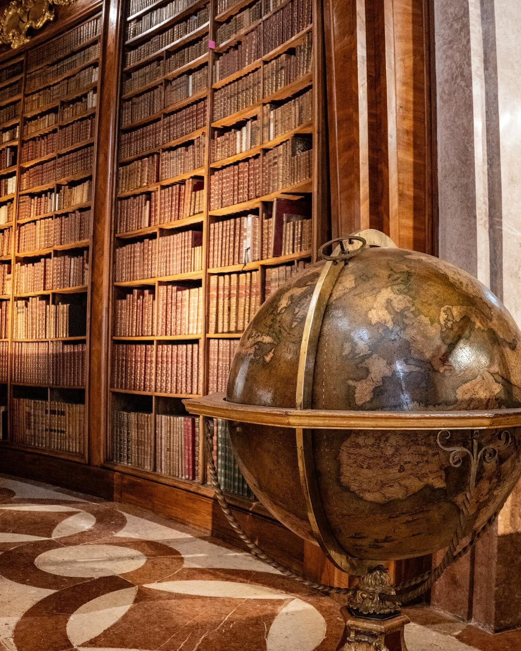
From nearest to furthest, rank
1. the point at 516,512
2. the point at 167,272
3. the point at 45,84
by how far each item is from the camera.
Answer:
the point at 516,512
the point at 167,272
the point at 45,84

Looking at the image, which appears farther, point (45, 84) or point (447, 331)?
point (45, 84)

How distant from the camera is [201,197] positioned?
4.71 m

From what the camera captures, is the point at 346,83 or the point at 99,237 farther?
the point at 99,237

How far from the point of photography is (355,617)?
181cm

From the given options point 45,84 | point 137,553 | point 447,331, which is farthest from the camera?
point 45,84

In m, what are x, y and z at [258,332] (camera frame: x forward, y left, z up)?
(1.81, 0.01, -0.02)

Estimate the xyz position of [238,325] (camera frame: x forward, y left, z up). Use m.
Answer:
(4.24, 0.13, 0.00)

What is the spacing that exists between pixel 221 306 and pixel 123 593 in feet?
6.09

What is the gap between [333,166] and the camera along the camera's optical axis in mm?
3358

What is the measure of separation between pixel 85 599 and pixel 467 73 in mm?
2811

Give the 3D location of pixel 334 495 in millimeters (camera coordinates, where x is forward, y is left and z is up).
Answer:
(1585, -168, -385)

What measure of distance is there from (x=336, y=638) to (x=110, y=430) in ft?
10.3

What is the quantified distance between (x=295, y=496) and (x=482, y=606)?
1.59m

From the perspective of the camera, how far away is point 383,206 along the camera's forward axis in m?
3.15

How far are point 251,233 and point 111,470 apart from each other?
2204 mm

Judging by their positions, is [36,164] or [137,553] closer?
[137,553]

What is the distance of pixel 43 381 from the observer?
6086 mm

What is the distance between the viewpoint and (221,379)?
14.2ft

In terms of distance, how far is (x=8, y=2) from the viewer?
6615 millimetres

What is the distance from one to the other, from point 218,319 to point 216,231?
57 centimetres

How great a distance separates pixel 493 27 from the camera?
3007 millimetres

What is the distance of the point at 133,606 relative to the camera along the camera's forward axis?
2970 millimetres
